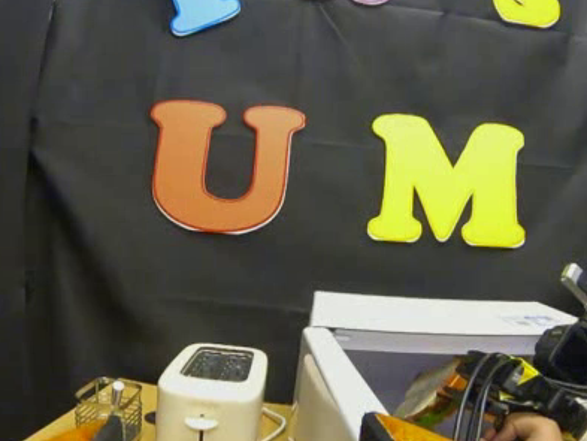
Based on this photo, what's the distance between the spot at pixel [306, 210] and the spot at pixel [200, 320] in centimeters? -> 32.0
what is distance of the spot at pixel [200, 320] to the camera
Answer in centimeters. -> 90.0
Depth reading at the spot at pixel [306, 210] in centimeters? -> 91.9
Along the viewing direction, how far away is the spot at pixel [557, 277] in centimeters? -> 87.5
